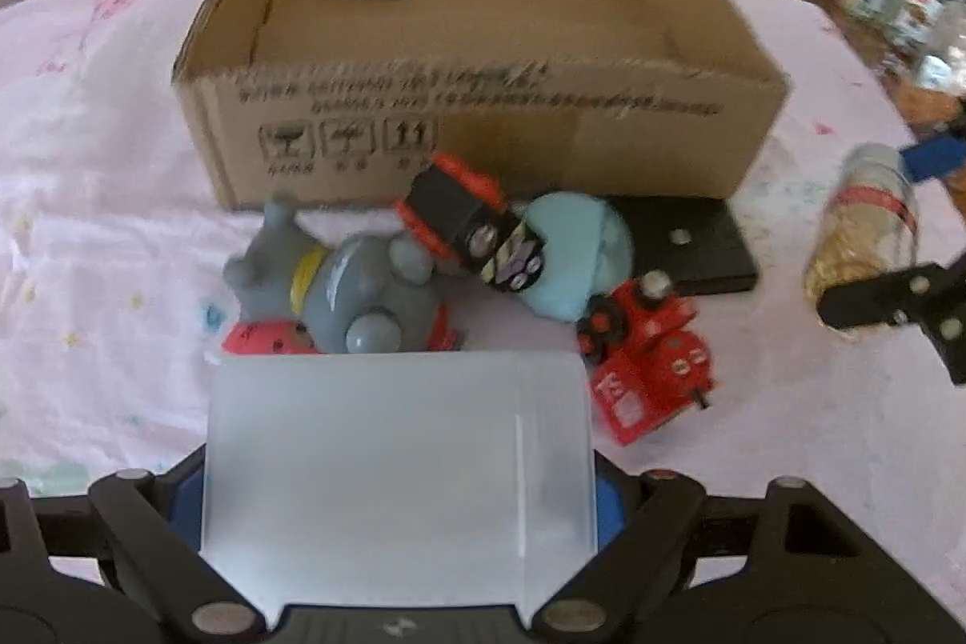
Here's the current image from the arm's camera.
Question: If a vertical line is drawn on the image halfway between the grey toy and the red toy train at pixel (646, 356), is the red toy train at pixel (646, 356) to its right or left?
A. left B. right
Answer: B. right

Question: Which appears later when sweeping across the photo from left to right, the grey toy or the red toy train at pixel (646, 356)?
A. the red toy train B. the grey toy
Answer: A. the red toy train

